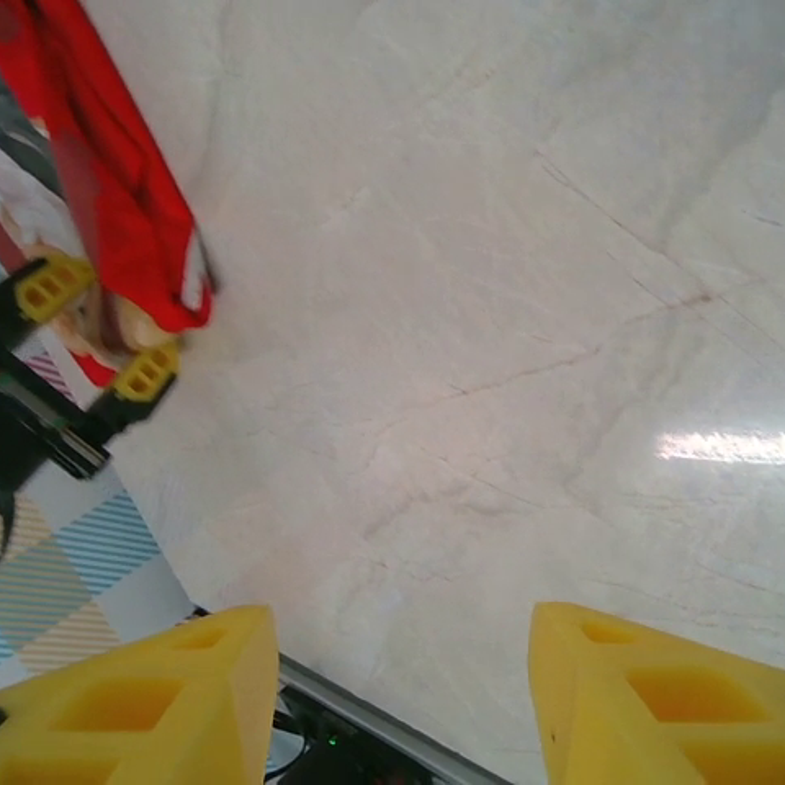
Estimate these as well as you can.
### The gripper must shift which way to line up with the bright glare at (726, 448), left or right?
right

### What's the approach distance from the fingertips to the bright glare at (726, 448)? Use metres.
0.081 metres

